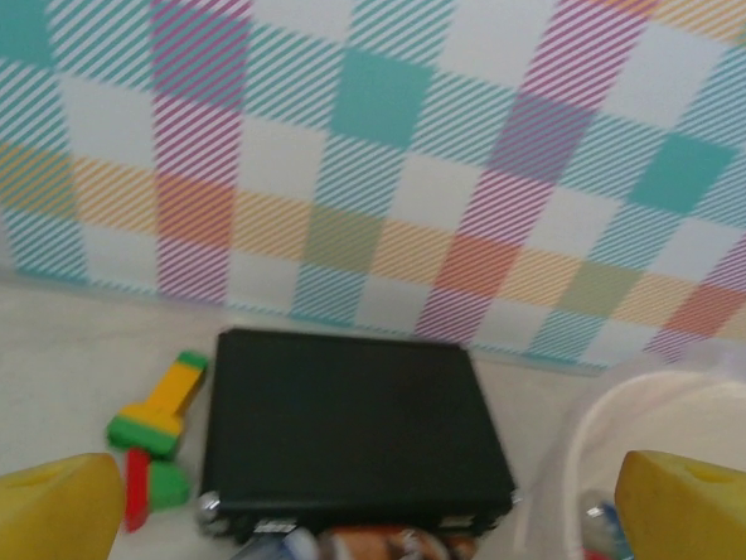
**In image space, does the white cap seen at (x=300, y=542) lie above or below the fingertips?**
below

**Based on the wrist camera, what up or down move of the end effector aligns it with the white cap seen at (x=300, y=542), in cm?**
29.6 centimetres down

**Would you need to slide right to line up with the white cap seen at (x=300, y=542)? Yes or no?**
no

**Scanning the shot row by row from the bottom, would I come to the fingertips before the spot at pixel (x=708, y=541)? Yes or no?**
no

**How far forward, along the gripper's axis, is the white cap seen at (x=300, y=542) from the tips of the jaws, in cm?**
around 21.1 centimetres

